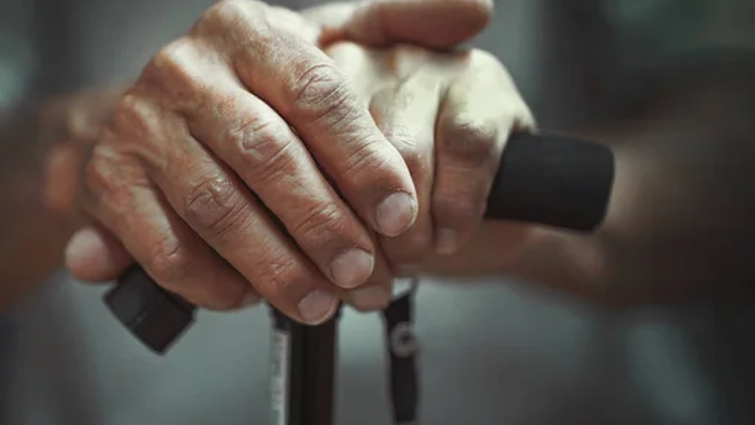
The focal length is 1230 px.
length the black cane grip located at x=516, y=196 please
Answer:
0.130m.
